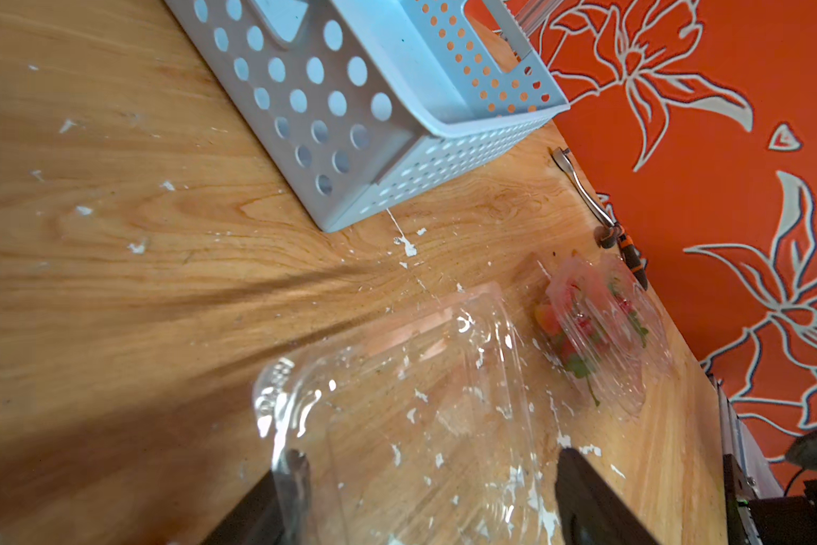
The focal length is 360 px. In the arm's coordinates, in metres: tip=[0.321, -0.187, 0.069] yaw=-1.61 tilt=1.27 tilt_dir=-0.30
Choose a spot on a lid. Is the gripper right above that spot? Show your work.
Lid: pixel (396, 403)
Going straight down, the gripper lands at: (333, 496)
Error right in the picture ≈ 0.024 m
Error up in the picture ≈ 0.037 m
Picture right, in the arm's axes = (cos(yaw), sin(yaw)) = (cos(-1.61), sin(-1.61)) = (-0.039, -0.999)
Picture up, in the arm's axes = (-sin(yaw), cos(yaw)) = (0.999, -0.039)
Move = error right × picture right + error up × picture up = 0.024 × (-0.039, -0.999) + 0.037 × (0.999, -0.039) = (0.036, -0.025) m
Goal = tip + move = (0.321, -0.187) + (0.036, -0.025) = (0.357, -0.212) m
Distance to move = √(0.036² + (-0.025)²) = 0.044 m
Lined up (within 0.02 m)? 0.044 ≥ 0.02, so no
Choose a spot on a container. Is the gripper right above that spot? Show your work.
Container: pixel (339, 45)
Going straight down, the gripper lands at: (333, 496)
Error right in the picture ≈ -0.061 m
Error up in the picture ≈ 0.121 m
Picture right, in the arm's axes = (cos(yaw), sin(yaw)) = (cos(-1.61), sin(-1.61)) = (-0.039, -0.999)
Picture up, in the arm's axes = (-sin(yaw), cos(yaw)) = (0.999, -0.039)
Move = error right × picture right + error up × picture up = -0.061 × (-0.039, -0.999) + 0.121 × (0.999, -0.039) = (0.123, 0.056) m
Goal = tip + move = (0.321, -0.187) + (0.123, 0.056) = (0.444, -0.131) m
Distance to move = √(0.123² + 0.056²) = 0.135 m
Lined up (within 0.02 m)? 0.135 ≥ 0.02, so no
